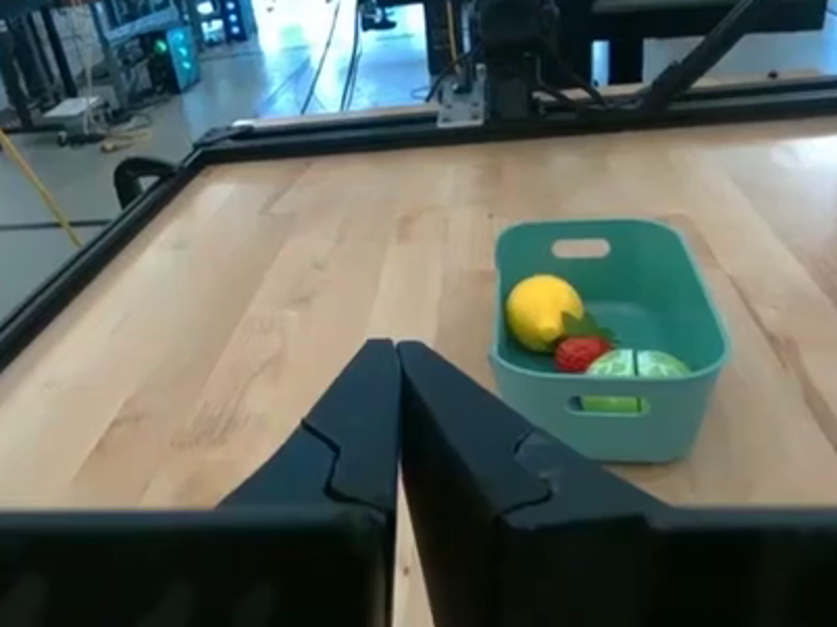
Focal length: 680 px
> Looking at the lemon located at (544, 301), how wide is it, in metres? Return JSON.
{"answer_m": 0.036}
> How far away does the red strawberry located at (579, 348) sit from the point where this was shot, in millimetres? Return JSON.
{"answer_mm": 345}
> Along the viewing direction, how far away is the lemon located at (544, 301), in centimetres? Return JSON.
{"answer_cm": 37.0}
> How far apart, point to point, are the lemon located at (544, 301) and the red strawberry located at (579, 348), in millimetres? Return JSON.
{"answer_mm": 35}
